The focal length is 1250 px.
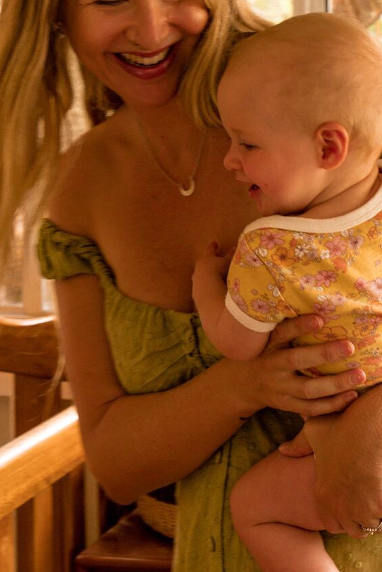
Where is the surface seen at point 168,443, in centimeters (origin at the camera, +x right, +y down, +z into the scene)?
(-2, 15, 125)

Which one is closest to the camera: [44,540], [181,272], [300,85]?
[300,85]

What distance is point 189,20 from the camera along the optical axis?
4.05 ft

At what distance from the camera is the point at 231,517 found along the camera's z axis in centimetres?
127

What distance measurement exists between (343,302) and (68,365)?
0.37 metres

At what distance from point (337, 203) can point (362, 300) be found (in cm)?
9

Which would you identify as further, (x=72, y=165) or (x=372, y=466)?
(x=72, y=165)

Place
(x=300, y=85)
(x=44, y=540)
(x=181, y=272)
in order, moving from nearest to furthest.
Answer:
(x=300, y=85) → (x=181, y=272) → (x=44, y=540)

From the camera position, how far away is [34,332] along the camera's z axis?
2323mm

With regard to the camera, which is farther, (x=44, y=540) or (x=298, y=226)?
(x=44, y=540)

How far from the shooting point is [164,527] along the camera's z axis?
6.61 feet

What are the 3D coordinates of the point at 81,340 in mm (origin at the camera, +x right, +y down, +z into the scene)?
(-119, 58, 1363)

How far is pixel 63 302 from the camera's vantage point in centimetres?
138

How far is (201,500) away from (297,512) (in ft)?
0.49

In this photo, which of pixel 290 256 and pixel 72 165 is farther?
pixel 72 165

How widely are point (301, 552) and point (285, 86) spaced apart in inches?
16.6

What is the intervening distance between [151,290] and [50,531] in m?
0.81

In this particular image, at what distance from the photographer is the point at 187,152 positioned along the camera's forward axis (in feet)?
4.43

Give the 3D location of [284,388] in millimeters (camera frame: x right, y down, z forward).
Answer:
(84, 92, 1151)

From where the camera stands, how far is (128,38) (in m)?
1.24

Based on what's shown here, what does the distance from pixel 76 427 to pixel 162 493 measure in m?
0.17

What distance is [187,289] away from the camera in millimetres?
1295

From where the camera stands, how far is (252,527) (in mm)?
1214
